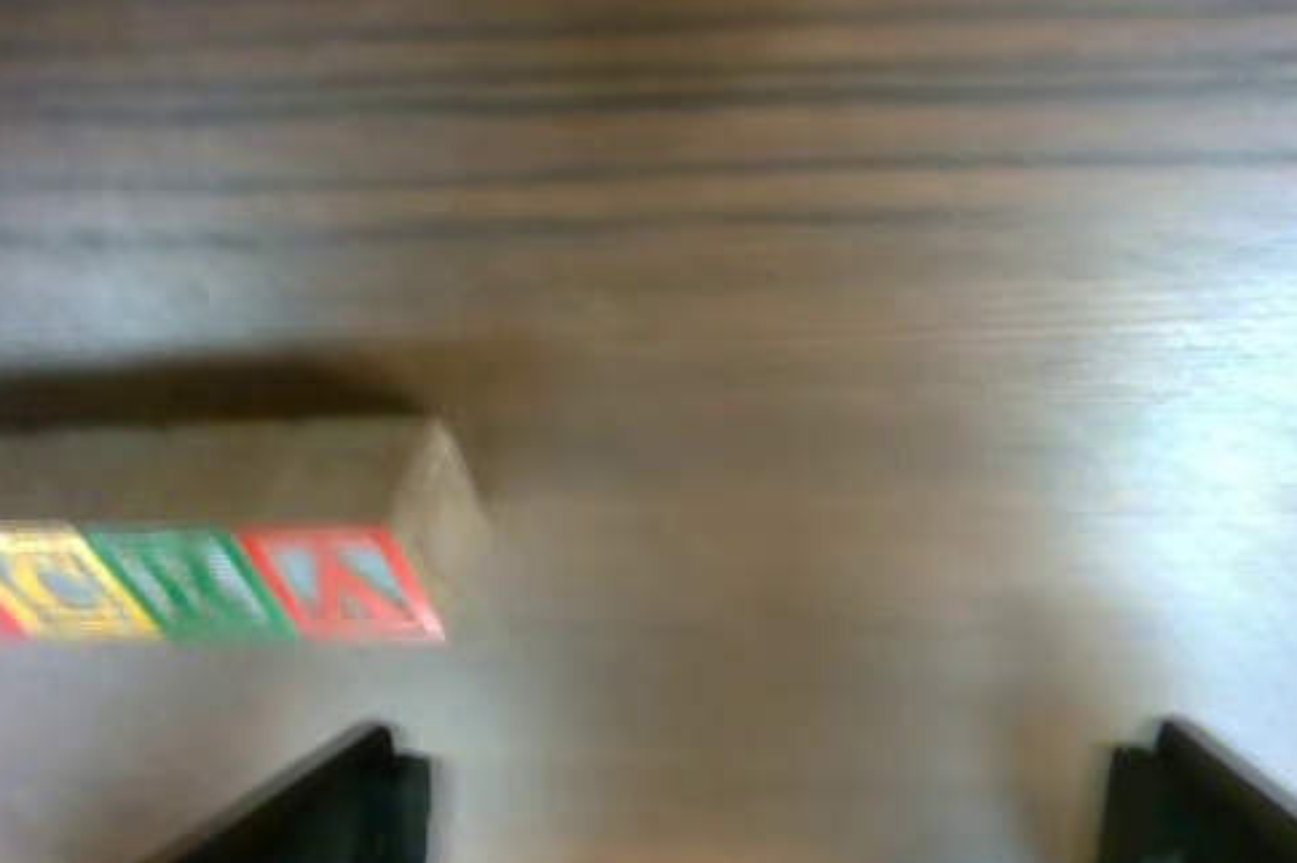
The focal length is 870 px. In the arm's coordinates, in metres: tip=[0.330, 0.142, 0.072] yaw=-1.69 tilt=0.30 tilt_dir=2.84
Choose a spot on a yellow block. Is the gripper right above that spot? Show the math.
Yellow block: at (36, 566)
Where the gripper would land: (744, 355)
Error right in the image ~ -0.132 m
Error up in the image ~ -0.035 m
Image right, in the arm's axes = (cos(yaw), sin(yaw)) = (cos(-1.69), sin(-1.69)) = (-0.119, -0.993)
Image up, in the arm's axes = (-sin(yaw), cos(yaw)) = (0.993, -0.119)
Move = error right * image right + error up * image up = -0.132 * (-0.119, -0.993) + (-0.035) * (0.993, -0.119) = (-0.019, 0.135) m
Goal = tip + move = (0.330, 0.142) + (-0.019, 0.135) = (0.311, 0.277) m
Distance to move = sqrt((-0.019)**2 + 0.135**2) = 0.136 m
Lined up (within 0.02 m)? 0.136 >= 0.02, so no
